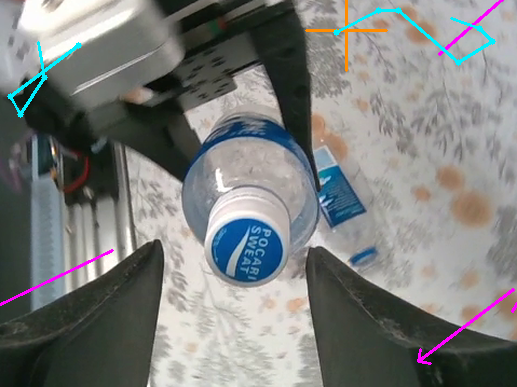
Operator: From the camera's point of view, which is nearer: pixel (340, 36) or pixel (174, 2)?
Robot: Pixel (174, 2).
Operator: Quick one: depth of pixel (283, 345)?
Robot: Around 43.7 cm.
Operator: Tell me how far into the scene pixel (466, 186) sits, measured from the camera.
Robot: Around 48.7 cm.
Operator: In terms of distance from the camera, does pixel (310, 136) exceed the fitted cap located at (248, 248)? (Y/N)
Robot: Y.
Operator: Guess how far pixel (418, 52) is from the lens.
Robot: Around 57.5 cm.
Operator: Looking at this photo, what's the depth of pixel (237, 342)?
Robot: Around 44.4 cm.
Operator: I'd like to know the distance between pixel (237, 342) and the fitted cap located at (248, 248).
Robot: Around 33.0 cm.
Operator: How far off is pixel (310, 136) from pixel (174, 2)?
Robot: Around 12.1 cm.
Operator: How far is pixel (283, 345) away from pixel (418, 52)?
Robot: Around 41.6 cm.
